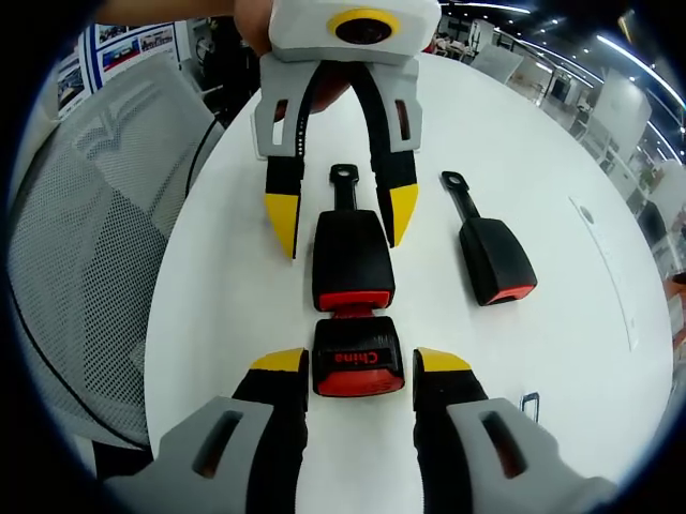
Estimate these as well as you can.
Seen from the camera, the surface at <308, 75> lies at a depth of 92mm.
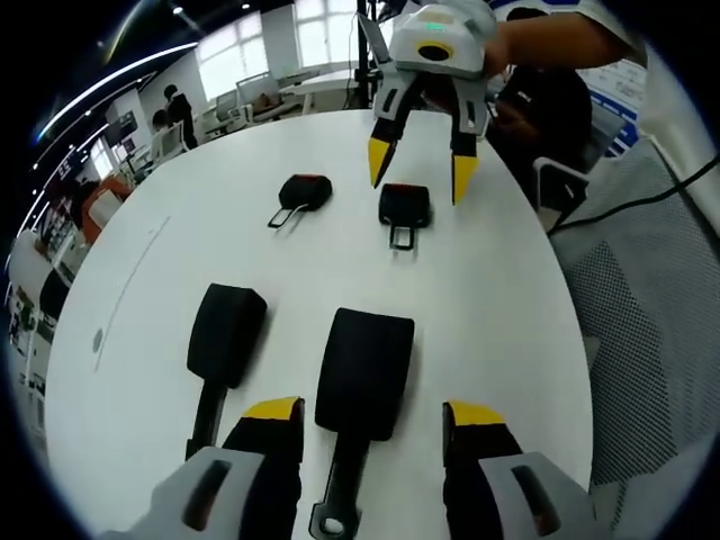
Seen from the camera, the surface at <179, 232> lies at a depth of 267mm.
